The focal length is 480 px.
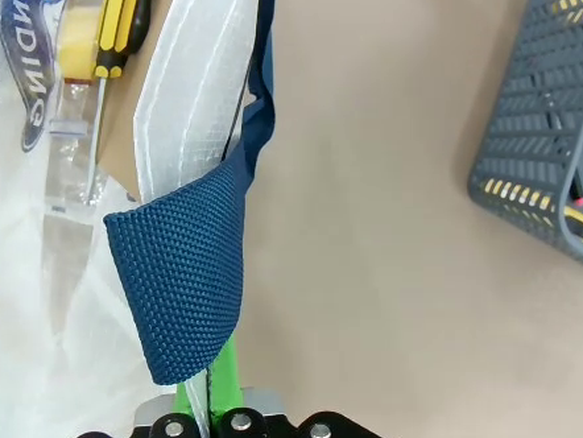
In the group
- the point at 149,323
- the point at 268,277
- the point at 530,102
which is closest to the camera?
the point at 149,323

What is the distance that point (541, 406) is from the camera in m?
0.41

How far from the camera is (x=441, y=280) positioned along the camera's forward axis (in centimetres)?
38.3

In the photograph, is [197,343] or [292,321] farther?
[292,321]

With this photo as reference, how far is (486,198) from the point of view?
0.34 metres

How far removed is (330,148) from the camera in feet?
1.18

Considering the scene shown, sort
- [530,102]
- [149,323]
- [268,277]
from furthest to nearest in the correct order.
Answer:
[268,277] > [530,102] > [149,323]

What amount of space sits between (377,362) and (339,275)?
0.09 m

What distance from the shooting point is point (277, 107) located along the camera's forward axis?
0.35m

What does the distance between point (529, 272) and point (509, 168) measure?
0.441ft

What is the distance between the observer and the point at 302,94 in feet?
1.16

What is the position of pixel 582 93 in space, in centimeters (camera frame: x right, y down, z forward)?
(16.7, -7.5, 23.4)

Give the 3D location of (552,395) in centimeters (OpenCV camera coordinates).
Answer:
(26.7, 17.3, 41.2)

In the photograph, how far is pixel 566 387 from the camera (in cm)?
41.3

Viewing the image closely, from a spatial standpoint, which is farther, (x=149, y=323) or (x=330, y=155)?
(x=330, y=155)

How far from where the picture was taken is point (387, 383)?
1.280ft

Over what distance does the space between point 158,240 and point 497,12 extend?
1.265ft

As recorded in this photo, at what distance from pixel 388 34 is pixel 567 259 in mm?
257

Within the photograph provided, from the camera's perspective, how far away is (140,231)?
0.09m

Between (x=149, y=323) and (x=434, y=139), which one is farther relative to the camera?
(x=434, y=139)

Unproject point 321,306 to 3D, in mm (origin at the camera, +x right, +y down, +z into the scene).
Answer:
(24, 70, 376)

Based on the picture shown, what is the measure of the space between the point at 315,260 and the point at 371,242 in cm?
4.6

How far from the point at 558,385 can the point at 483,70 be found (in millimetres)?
314
